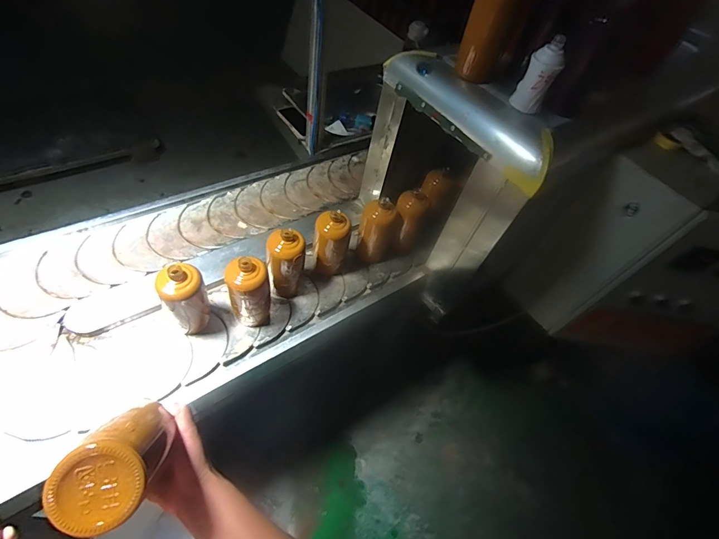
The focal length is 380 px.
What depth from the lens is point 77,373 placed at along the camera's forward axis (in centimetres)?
73.0

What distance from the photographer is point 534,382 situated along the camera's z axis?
1.45 meters

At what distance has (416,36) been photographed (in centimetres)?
145.6

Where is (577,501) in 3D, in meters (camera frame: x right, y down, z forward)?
(0.756, 0.805, 1.303)

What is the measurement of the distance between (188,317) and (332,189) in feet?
1.86

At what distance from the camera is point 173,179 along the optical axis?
2.00m

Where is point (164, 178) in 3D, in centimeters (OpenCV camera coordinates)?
(-103.6, -48.4, 199.8)

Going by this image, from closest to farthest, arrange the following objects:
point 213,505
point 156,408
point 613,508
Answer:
1. point 213,505
2. point 156,408
3. point 613,508

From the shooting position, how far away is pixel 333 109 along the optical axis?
5.357 ft

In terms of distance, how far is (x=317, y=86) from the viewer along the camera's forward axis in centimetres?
109.2

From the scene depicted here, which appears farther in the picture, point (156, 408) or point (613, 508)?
point (613, 508)

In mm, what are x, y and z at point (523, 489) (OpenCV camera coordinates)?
(590, 792, 1350)

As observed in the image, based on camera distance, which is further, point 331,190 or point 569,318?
point 331,190

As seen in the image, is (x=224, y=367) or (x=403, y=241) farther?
(x=403, y=241)

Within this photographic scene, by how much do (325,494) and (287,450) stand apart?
0.695 ft

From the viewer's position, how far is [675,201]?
0.71 metres

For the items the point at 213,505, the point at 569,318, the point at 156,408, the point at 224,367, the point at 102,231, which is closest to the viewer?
the point at 213,505

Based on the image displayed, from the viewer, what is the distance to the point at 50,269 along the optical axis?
82.7cm

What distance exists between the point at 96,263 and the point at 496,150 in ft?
2.93

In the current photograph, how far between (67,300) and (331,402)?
81.0 centimetres

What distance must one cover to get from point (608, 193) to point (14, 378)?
1221mm

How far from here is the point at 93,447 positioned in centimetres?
33.0

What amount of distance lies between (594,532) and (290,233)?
1389mm
